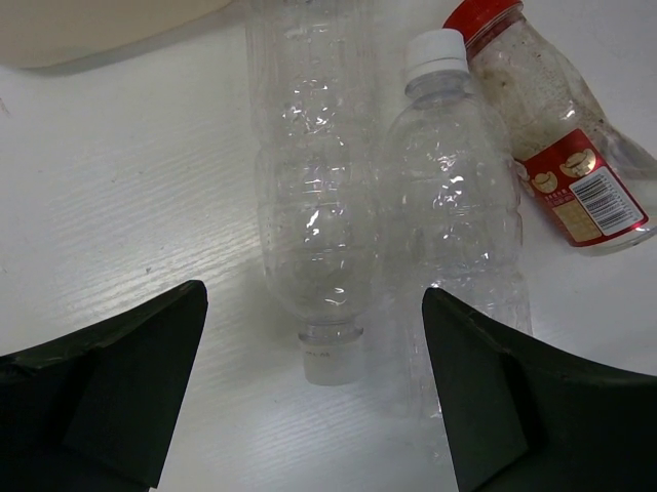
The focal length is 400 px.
The surface at (334,244) farther than the surface at (11,367) by? Give it in centimetres. Reply in plain English.
Answer:
Around 15.7 cm deeper.
Give the 3D distance separating the surface at (11,367) and the surface at (219,186). Give it in centimetres. Reply in plain English.
Answer:
I'd say 16.7 cm.
Compare the surface at (101,382) with the surface at (429,77): which one is closer to the camera? Reply in plain English.
Answer:
The surface at (101,382) sits closer.
how far away is the surface at (147,310) from the surface at (101,382)
Give it in centimetres. Reply in plain English.
Answer:
Approximately 3.1 cm.
How far into the scene is the surface at (147,310), counting from the camera? Give it in centimetres. Reply in plain English.
Answer:
Depth: 11.3 cm.
What's the depth to the surface at (219,186)? Give it in centimetres. Reply in plain English.
Answer:
About 22.7 cm.
how far away is the surface at (151,326) from the camera in this shot
Give it in centimetres. Reply in plain English.
Answer:
The surface at (151,326) sits about 10.6 cm away.
